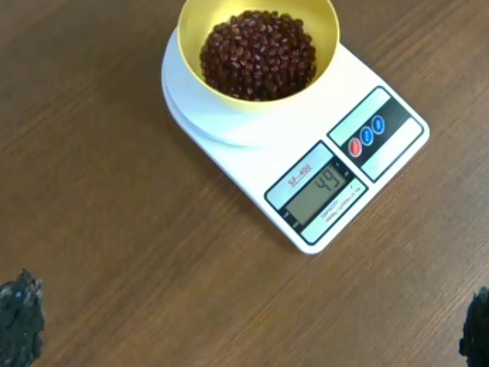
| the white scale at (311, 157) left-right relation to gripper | right |
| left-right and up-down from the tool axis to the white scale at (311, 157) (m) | right by 0.04 and down by 0.10 |
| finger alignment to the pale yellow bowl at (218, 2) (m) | left by 0.03 and up by 0.02 |
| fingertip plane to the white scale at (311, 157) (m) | 0.26 |
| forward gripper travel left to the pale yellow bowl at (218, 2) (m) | 0.32 |
